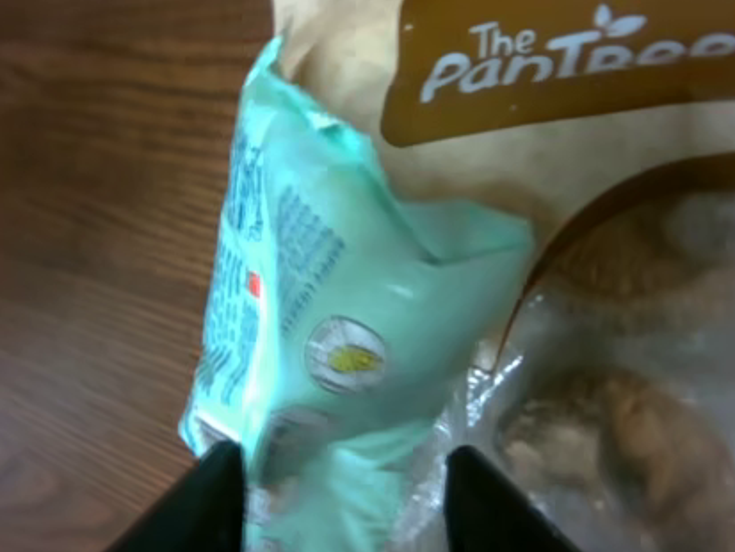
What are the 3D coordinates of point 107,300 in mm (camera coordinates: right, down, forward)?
(-89, 8, 196)

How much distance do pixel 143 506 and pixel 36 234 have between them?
106 millimetres

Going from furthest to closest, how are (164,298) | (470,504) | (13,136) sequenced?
(13,136) > (164,298) > (470,504)

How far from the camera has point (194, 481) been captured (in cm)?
7.7

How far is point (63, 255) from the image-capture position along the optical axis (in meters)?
0.204

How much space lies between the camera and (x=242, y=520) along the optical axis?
92mm

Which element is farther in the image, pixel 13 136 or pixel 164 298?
pixel 13 136

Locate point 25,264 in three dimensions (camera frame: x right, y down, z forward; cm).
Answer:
(-12.9, -0.4, 21.4)

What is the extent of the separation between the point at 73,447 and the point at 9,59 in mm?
146

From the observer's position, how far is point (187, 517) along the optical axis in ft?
0.222

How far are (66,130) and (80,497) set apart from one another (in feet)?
0.445

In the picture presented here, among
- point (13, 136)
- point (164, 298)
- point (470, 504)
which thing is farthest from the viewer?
point (13, 136)

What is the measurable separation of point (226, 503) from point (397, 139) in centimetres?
7.6

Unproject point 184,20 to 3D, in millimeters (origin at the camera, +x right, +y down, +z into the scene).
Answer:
(-55, -76, 168)

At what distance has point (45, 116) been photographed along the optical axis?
0.199 metres

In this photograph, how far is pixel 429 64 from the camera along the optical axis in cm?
11.7

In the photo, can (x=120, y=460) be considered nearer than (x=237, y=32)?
No

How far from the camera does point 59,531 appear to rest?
8.82 inches

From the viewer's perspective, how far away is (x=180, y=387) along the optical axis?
0.186m

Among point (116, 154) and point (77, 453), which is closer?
point (116, 154)

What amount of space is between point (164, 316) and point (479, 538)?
0.139 meters

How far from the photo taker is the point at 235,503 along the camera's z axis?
87 millimetres

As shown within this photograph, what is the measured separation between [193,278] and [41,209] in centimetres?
7.5
